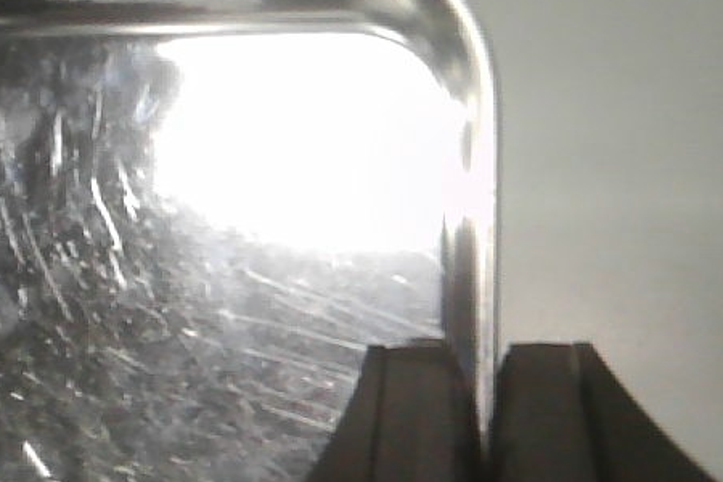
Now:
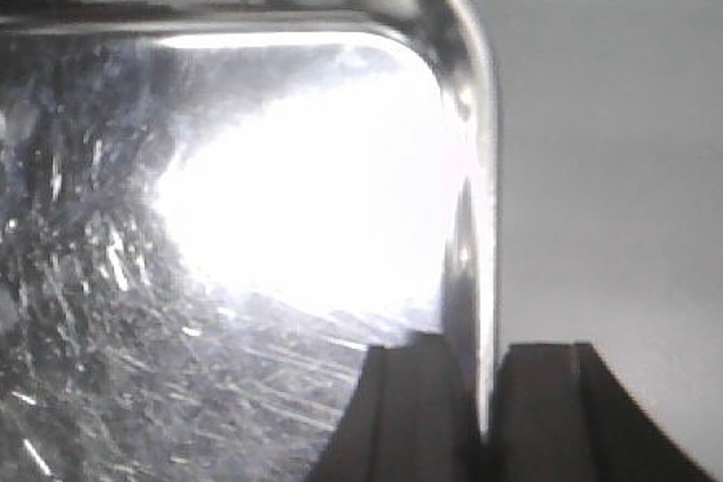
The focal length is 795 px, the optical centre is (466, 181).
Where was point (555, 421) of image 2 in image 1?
on the gripper
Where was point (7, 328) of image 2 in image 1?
moved
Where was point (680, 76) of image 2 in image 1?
[580, 8]
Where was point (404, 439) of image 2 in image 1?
on the gripper
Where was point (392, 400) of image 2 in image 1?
on the gripper
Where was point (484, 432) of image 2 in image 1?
on the gripper
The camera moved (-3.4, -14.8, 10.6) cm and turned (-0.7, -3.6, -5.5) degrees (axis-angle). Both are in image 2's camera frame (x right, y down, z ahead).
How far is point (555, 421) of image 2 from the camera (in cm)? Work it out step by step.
Match in image 1: it moves with the camera, so can't triangulate
Estimated depth ≈ 9.8 cm
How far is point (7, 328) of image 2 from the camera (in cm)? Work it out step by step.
Match in image 1: it moved, so can't triangulate
Estimated depth ≈ 19.2 cm
